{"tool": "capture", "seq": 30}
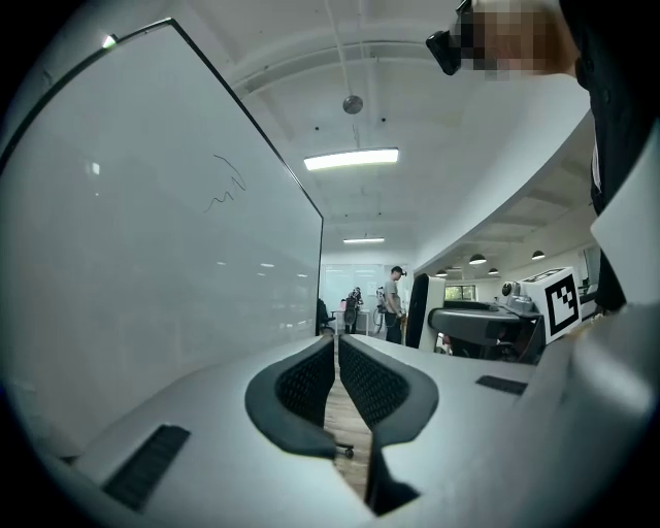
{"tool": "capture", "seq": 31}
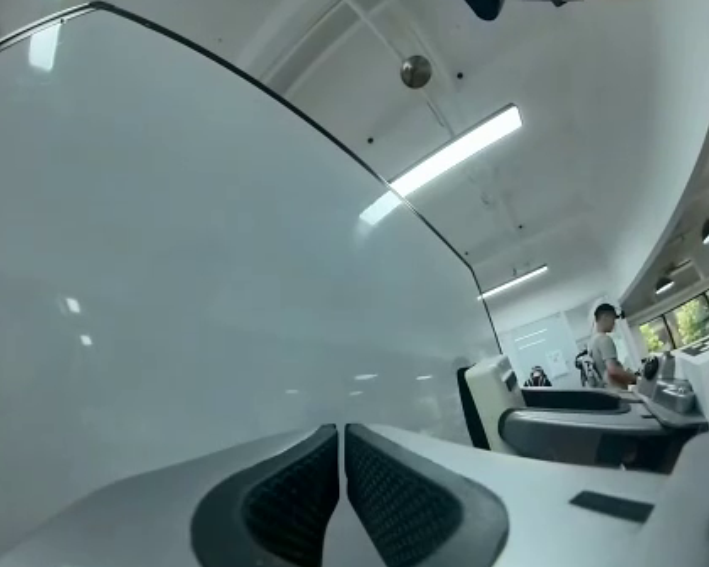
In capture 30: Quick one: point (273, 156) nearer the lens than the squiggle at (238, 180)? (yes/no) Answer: No
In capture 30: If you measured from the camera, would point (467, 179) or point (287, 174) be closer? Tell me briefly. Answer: That's point (287, 174).
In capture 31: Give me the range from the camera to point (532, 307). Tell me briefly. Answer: Depth: 14.8 ft.
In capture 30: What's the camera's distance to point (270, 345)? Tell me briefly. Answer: 1.8 ft, roughly.
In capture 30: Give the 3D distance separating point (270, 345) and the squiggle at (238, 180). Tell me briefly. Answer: Somewhere around 2.0 ft.
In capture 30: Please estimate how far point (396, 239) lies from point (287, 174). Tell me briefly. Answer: Roughly 17.7 ft in a straight line.
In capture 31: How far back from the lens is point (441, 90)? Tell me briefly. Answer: 6.5 ft from the camera.
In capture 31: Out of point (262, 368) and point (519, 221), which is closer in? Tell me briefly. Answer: That would be point (262, 368).
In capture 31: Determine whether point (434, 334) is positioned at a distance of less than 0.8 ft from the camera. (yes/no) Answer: No
